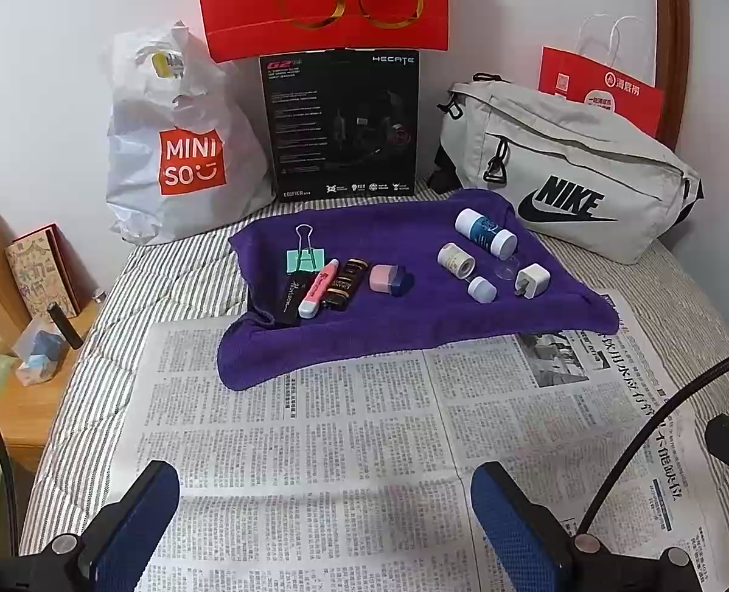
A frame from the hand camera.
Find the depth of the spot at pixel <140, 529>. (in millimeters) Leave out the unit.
66
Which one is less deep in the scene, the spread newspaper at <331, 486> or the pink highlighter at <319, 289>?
spread newspaper
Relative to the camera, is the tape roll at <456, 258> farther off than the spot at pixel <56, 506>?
Yes
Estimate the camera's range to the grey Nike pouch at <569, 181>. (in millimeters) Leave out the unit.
435
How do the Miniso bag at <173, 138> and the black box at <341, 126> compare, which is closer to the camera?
Miniso bag
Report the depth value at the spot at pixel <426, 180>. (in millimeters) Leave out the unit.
630
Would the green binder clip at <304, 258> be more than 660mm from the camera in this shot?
No
